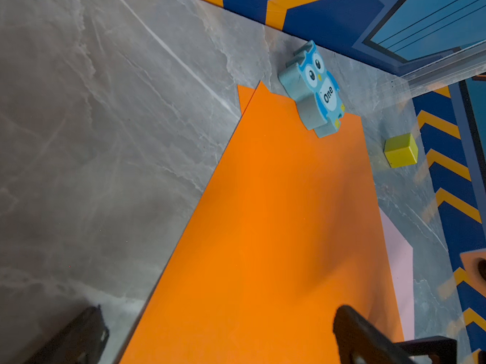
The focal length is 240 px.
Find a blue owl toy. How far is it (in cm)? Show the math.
Location: (306, 79)
Edges: (293, 55), (335, 132)
Span in pixels = sqrt((335 - 293)^2 + (132 - 55)^2) = 88 px
Physical span ≈ 7.2 cm
Depth = focal length * physical span / span in pixels = 240 * 7.2 / 88 = 19.6 cm
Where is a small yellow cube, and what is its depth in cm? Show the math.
Location: (400, 145)
Edges: (397, 136), (405, 165)
Span in pixels = sqrt((405 - 397)^2 + (165 - 136)^2) = 30 px
Physical span ≈ 3.9 cm
Depth = focal length * physical span / span in pixels = 240 * 3.9 / 30 = 31.2 cm
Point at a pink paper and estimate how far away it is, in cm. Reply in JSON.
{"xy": [400, 251], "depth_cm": 32.0}
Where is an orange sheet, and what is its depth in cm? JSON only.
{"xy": [279, 254], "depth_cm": 17.2}
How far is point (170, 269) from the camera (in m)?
0.120
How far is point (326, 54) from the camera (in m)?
0.273
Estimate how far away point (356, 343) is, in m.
0.085
